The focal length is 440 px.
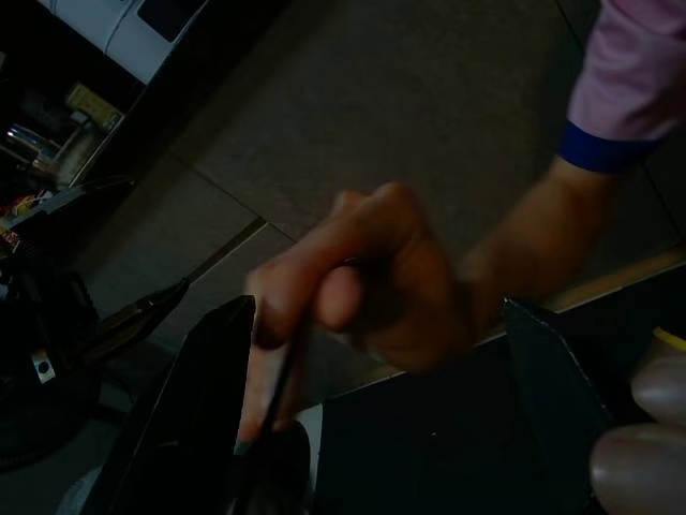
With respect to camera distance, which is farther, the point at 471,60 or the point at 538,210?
the point at 471,60

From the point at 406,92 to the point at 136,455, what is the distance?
0.554 meters

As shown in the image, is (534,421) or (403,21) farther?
(403,21)

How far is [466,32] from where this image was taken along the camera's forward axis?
0.504 metres

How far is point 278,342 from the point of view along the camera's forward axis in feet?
0.379

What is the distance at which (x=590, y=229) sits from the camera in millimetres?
333

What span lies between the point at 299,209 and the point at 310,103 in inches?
7.22

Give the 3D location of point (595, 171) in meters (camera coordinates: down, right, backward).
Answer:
(-0.058, 0.187, -0.330)

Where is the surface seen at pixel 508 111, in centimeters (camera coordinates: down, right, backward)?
(-18.1, 20.9, -57.1)

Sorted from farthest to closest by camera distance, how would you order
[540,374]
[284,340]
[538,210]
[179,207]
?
1. [179,207]
2. [538,210]
3. [284,340]
4. [540,374]

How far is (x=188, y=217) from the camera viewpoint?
70.9 centimetres

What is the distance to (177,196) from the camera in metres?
0.680

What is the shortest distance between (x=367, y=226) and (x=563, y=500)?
92 millimetres

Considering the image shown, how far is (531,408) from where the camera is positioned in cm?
9.4

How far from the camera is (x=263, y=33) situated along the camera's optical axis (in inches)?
19.85

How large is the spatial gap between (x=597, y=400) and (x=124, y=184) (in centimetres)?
26.0

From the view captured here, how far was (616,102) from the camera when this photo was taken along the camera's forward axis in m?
0.298

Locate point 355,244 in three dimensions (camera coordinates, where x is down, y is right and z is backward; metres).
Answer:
(-0.001, 0.001, -0.136)

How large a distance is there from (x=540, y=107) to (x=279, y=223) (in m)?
0.424

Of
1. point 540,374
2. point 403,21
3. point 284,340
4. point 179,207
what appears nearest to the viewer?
point 540,374

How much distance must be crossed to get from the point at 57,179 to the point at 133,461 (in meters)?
0.923

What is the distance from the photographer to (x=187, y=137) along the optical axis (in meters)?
0.601

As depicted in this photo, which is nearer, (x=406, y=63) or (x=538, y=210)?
(x=538, y=210)
